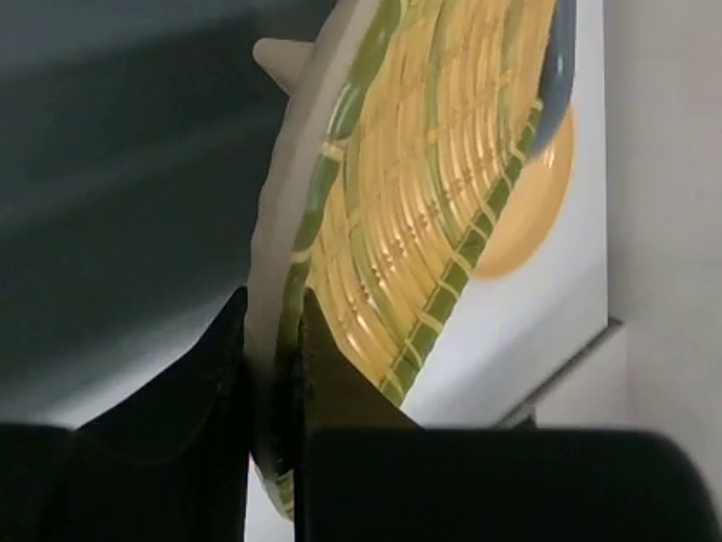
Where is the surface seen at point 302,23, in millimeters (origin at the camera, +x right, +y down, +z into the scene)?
(-37, -158, 421)

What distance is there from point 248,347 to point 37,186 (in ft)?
0.910

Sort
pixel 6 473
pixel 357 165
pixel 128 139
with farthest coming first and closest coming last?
pixel 128 139
pixel 357 165
pixel 6 473

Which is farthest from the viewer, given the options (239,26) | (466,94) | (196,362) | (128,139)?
(239,26)

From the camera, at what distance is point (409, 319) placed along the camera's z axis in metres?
0.226

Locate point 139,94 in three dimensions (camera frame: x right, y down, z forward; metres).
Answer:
(-0.123, -0.098, 0.362)

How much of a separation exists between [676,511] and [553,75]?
14.83 inches

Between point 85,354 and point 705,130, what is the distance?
59.5cm

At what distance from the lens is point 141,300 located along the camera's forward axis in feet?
1.294

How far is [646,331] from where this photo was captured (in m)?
0.829

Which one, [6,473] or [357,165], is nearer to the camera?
[6,473]

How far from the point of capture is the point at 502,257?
0.627 m

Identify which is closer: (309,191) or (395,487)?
(395,487)

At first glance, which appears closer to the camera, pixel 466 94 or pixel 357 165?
pixel 357 165

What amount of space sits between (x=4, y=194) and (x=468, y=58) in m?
0.245

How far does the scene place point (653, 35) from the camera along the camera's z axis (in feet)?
2.167

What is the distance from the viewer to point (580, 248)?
29.55 inches

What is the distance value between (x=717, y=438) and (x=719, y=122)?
37.9 centimetres

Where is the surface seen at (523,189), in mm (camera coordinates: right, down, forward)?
(148, -76, 634)

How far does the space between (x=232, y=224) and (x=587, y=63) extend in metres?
0.429

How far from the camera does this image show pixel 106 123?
0.354 metres

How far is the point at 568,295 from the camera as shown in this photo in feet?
2.485

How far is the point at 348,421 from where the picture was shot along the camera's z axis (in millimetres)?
79
